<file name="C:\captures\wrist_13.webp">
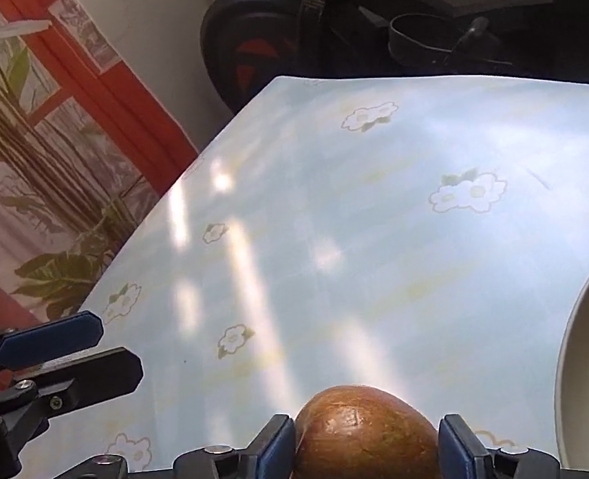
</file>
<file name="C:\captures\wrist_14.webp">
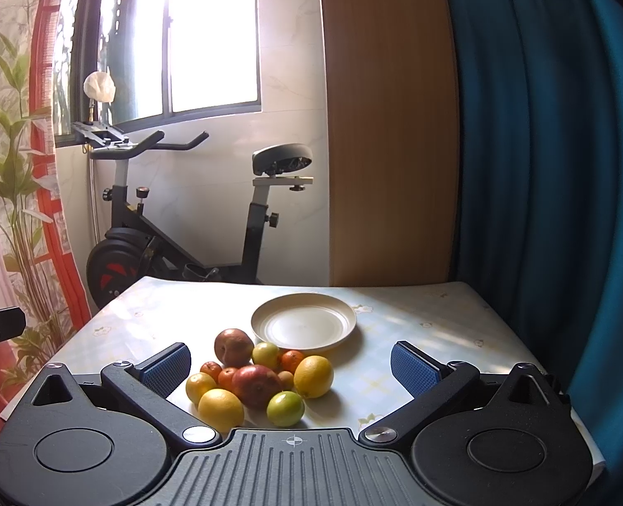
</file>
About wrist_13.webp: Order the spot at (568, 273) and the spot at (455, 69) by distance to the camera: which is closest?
spot at (568, 273)

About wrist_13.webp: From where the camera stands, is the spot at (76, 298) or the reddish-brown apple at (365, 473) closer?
reddish-brown apple at (365, 473)

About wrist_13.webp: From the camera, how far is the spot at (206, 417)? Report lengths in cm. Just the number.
27.5

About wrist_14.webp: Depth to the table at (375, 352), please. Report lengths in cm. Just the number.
49.6

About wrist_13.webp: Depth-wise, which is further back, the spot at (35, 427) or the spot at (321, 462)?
spot at (35, 427)

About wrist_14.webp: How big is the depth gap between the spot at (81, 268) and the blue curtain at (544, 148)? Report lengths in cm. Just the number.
75.0

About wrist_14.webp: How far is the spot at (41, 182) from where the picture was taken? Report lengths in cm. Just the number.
66.2

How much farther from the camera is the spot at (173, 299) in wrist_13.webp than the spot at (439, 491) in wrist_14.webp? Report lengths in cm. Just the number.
33.1

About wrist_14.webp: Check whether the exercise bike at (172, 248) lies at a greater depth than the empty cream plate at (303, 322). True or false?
True

